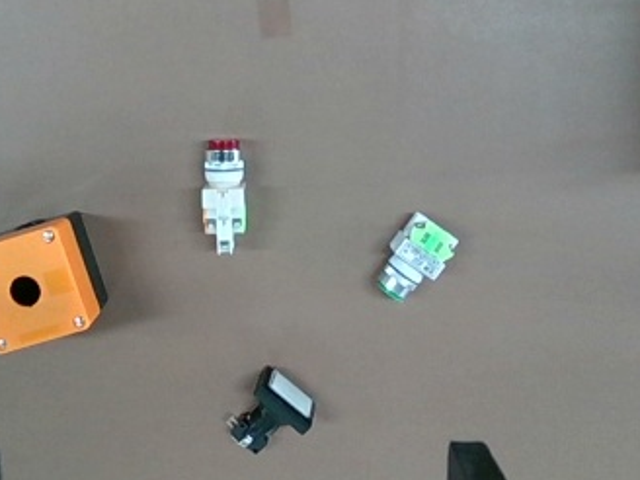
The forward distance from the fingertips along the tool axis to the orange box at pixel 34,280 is 0.366 m.
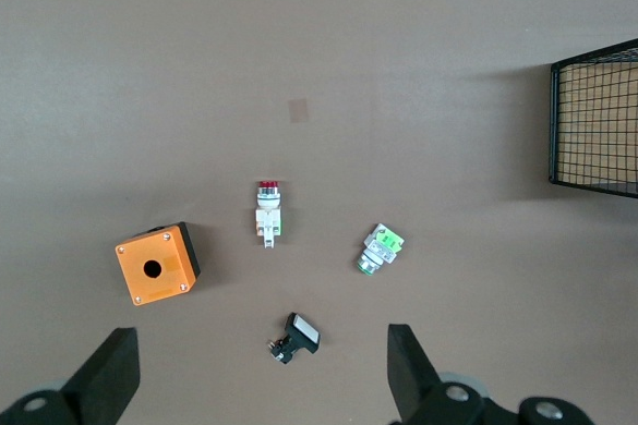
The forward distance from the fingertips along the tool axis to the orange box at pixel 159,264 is 0.332 m.
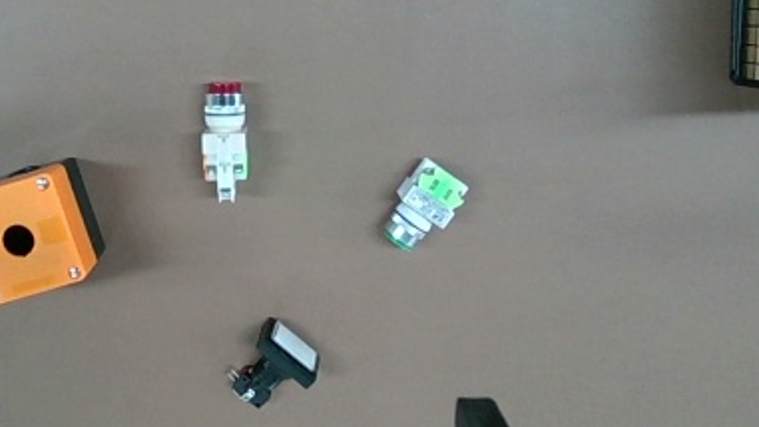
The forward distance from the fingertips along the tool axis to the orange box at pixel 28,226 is 0.347 m.
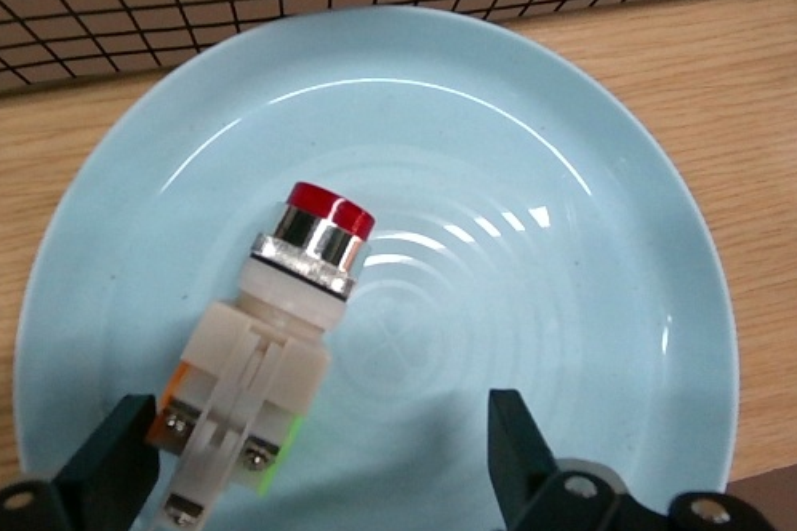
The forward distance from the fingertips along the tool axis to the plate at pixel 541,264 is 0.021 m.
